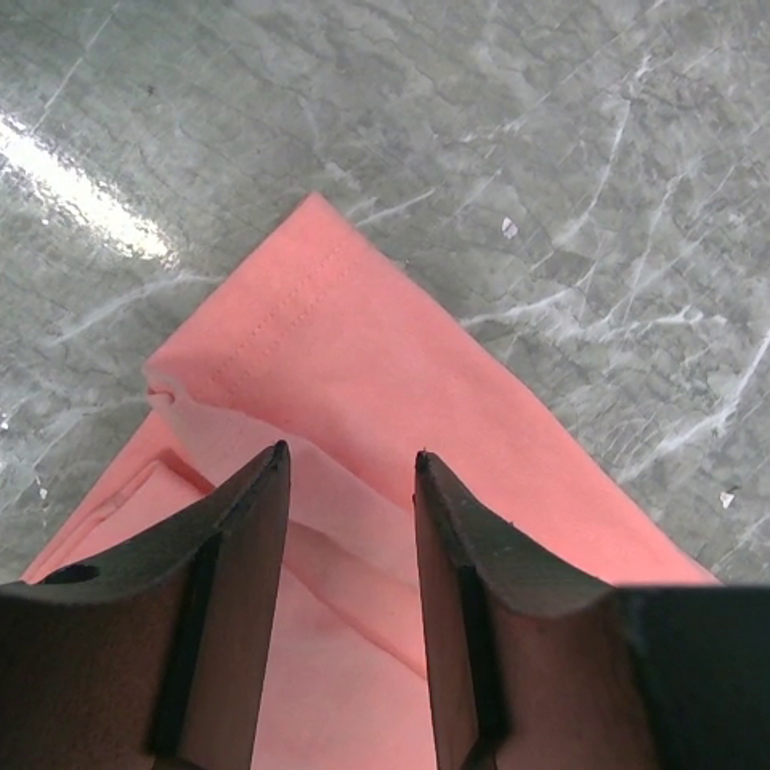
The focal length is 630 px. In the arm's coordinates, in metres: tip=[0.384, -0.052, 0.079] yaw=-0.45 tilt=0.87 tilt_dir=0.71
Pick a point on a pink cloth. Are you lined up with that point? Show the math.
Pink cloth: pixel (320, 352)
Spot straight below the gripper: (278, 424)
Offset right in the image ≈ 0.012 m
Offset up in the image ≈ 0.024 m
Image right, in the arm's axes = (cos(yaw), sin(yaw)) = (cos(-0.45), sin(-0.45)) = (0.900, -0.435)
Image up, in the arm's axes = (-sin(yaw), cos(yaw)) = (0.435, 0.900)
Move = offset right × image right + offset up × image up = 0.012 × (0.900, -0.435) + 0.024 × (0.435, 0.900) = (0.021, 0.016) m
Goal = tip + move = (0.384, -0.052) + (0.021, 0.016) = (0.405, -0.036) m
Distance to move = √(0.021² + 0.016²) = 0.026 m
Lined up (within 0.02 m)? 0.026 ≥ 0.02, so no
